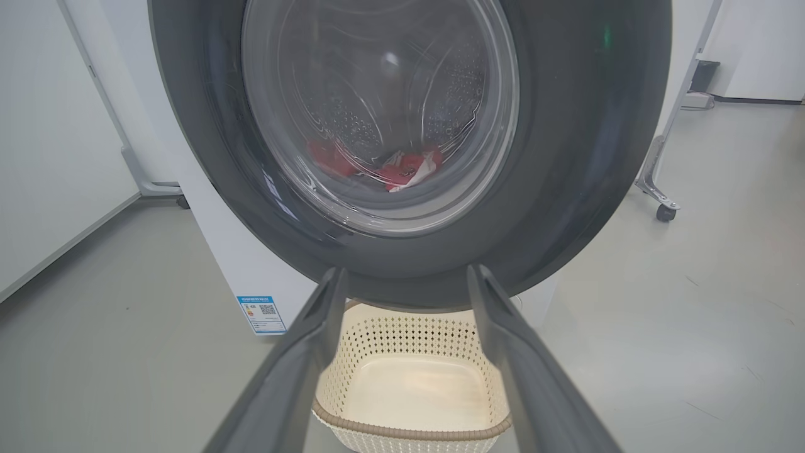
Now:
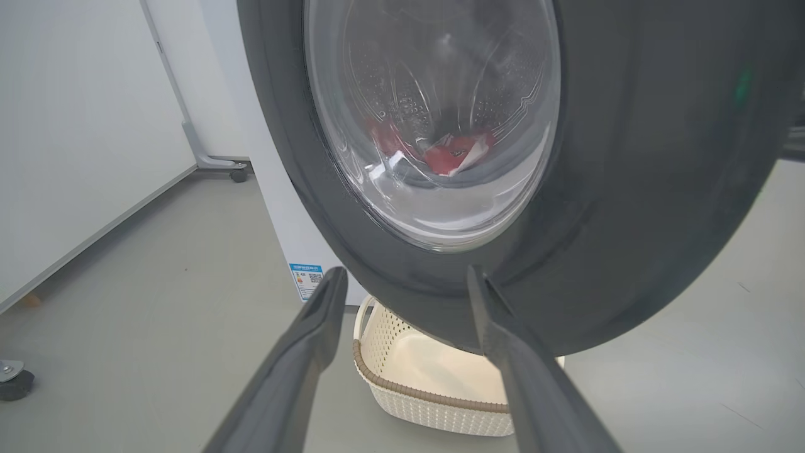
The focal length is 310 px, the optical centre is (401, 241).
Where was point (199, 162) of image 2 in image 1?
[142, 190]
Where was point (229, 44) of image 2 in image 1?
[148, 69]
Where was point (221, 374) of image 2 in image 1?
[164, 425]
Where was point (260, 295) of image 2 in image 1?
[209, 332]
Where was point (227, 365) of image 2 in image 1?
[172, 415]
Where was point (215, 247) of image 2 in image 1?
[159, 282]
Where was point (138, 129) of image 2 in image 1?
[69, 159]
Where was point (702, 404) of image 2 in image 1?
[664, 406]
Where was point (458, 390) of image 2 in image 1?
[423, 418]
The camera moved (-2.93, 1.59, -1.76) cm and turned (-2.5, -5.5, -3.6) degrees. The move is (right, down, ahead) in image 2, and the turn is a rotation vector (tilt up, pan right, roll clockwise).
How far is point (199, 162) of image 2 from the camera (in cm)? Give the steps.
Same point in image 1: (142, 190)
Lens distortion: small
With the camera's turn undone = (142, 190) rotated by (2.5, 5.5, 3.6) degrees = (191, 166)
Disparity in x = 191 - 199 = -8 px, too small to triangulate
Estimated depth ≈ 111.0 cm
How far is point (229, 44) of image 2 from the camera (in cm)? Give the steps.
Same point in image 1: (148, 69)
Lens distortion: too large to triangulate
Estimated depth ≈ 37.0 cm
